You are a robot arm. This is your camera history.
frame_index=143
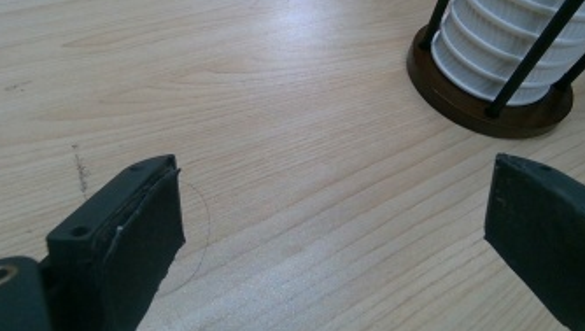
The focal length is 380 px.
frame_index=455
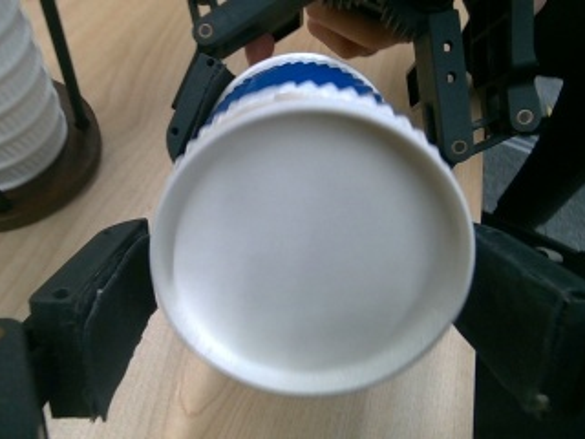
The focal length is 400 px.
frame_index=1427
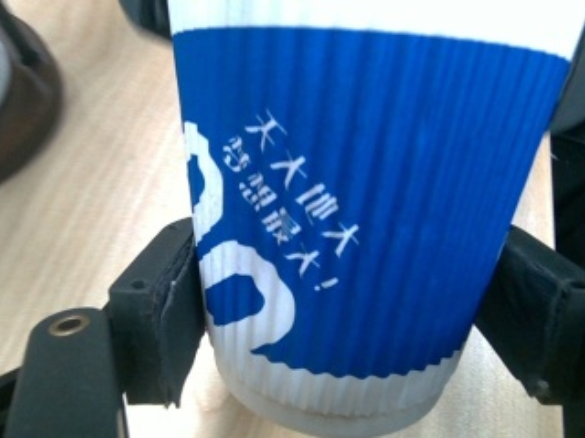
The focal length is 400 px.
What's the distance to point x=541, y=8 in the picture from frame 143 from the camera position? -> 18cm
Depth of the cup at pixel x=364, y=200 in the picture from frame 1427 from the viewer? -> 5cm
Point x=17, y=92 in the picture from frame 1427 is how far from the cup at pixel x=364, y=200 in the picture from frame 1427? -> 18cm
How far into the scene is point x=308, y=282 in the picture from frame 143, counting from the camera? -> 16cm
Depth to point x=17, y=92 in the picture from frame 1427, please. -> 17cm
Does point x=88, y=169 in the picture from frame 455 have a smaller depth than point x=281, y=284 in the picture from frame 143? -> no
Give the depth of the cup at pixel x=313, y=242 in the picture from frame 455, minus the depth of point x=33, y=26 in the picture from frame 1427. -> -13cm
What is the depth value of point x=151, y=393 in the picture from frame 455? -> 17cm
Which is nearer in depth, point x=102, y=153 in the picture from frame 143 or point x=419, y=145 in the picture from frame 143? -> point x=102, y=153 in the picture from frame 143
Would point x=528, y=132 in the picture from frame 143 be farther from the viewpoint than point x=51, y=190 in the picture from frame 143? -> yes
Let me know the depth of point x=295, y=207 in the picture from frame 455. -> 6cm
